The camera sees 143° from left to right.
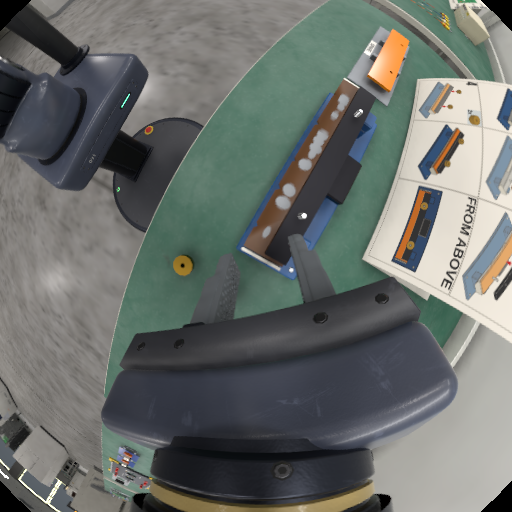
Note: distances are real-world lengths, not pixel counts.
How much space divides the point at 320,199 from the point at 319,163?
0.037m

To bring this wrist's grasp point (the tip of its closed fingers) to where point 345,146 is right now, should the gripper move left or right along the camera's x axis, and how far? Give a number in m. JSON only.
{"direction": "right", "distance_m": 0.089}

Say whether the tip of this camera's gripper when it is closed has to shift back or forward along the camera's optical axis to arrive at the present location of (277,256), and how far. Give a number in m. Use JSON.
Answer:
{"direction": "forward", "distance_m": 0.043}

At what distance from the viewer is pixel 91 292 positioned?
1.166 m

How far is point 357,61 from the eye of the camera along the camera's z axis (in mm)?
216

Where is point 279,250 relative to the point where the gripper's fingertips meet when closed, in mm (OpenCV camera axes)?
(17, -5, 42)

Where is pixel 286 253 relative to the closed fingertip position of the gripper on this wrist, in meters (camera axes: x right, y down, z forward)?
(0.024, -0.002, 0.043)

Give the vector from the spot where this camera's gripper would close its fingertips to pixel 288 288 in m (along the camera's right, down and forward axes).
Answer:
(0.040, 0.046, 0.128)

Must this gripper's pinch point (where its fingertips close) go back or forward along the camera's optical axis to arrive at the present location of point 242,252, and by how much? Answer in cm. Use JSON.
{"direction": "forward", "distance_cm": 11.1}

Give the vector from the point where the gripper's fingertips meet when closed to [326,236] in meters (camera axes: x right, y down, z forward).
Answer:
(0.093, -0.027, 0.117)

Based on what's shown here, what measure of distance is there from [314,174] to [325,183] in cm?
1.4

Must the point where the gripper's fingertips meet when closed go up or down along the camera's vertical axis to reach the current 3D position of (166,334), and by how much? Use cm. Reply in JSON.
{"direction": "down", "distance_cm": 3.2}

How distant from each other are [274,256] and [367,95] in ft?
0.752

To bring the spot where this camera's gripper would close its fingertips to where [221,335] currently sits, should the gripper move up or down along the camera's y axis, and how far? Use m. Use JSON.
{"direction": "down", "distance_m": 0.027}

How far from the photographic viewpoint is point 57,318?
3.967ft

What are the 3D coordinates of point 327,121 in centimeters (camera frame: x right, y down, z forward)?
(8.0, -15.0, 18.5)

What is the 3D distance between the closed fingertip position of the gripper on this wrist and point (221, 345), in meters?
0.101

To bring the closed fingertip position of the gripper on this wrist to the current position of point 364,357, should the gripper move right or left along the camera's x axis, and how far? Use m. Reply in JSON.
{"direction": "right", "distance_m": 0.021}

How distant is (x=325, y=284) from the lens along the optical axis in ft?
0.292

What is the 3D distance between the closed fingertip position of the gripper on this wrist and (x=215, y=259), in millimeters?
135
